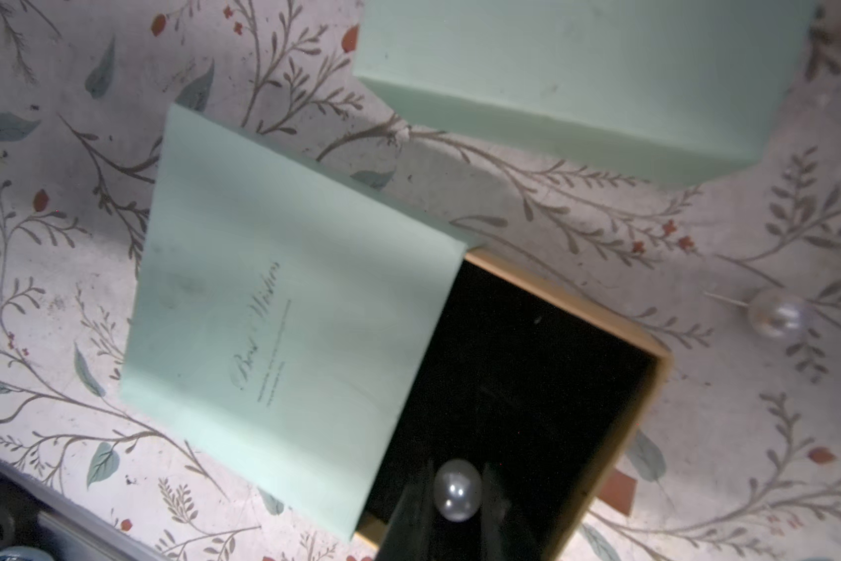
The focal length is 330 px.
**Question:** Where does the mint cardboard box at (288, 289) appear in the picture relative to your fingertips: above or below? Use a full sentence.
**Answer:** The mint cardboard box at (288, 289) appears above the fingertips in the picture.

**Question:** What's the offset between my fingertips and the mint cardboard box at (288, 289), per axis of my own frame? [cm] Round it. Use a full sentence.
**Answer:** The end effector reaches the mint cardboard box at (288, 289) with its fingertips after moving 5 cm left, 5 cm up and 2 cm forward.

